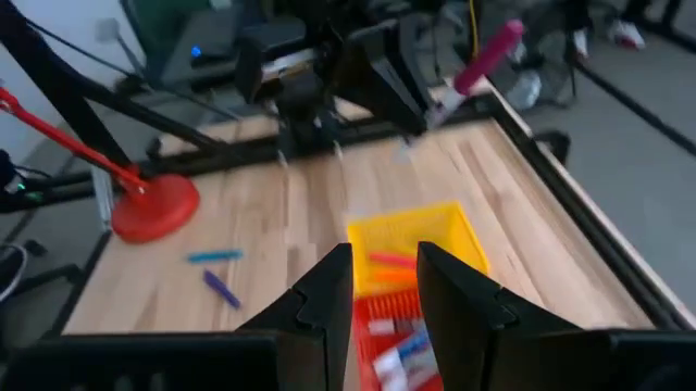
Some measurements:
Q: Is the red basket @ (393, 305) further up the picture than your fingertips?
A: No.
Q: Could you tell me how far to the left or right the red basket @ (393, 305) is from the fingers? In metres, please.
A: Best guess: 0.033m right.
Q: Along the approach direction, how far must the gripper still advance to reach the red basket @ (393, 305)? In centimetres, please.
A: About 23.4cm along the axis.
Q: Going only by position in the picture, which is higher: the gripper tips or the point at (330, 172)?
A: In the picture, the point at (330, 172) appears higher than the gripper tips.
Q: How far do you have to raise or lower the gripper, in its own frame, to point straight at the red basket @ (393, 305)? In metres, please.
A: Move 0.203m down.
